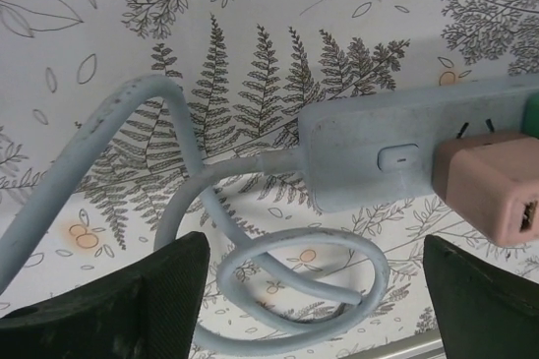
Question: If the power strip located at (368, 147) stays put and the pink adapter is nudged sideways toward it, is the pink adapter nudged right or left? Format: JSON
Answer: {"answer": "left"}

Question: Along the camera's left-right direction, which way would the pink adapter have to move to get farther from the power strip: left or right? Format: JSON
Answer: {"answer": "right"}

